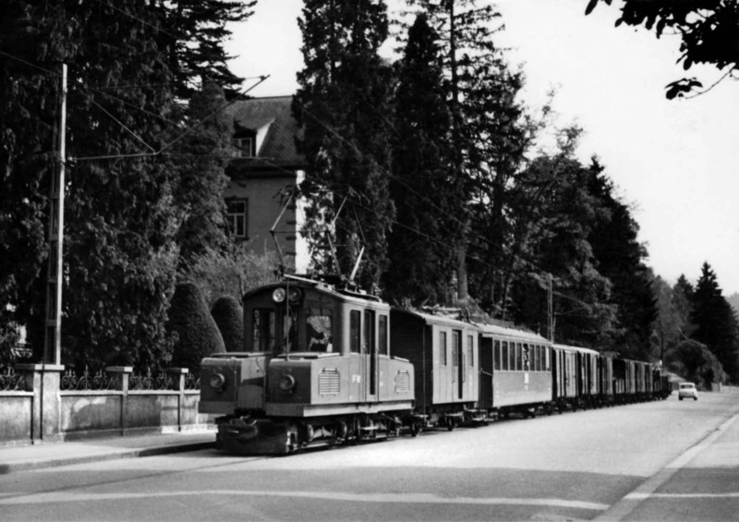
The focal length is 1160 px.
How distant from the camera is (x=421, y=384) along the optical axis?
27.6m

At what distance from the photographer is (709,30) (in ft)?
34.5

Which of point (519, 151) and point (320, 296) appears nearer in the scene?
point (320, 296)

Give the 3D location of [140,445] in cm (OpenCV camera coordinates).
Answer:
(-420, 340, 2138)

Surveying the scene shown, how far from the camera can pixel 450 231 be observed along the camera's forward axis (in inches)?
2114

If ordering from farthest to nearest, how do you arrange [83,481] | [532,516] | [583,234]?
[583,234] > [83,481] > [532,516]

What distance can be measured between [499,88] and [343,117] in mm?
13312

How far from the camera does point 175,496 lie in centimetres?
1318

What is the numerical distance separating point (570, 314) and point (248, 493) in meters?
63.2

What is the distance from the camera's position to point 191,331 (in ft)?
96.4

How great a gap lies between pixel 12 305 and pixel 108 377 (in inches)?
245

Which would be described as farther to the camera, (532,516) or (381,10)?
(381,10)

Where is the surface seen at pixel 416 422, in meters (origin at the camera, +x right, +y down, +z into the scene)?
(1.09, 3.79, 27.25)

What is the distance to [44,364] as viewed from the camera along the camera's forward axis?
21844mm

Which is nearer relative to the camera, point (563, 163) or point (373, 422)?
point (373, 422)

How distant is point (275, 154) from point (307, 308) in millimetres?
38832

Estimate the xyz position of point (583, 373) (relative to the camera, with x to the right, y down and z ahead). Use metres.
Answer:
(9.81, 5.17, 53.38)

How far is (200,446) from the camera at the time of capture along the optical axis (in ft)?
73.3

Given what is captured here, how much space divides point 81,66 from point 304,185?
15.7 meters

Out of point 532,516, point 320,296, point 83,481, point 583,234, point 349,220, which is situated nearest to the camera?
point 532,516

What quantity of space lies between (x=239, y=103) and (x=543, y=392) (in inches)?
1216

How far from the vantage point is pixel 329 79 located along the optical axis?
4634cm

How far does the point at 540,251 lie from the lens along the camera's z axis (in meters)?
72.8
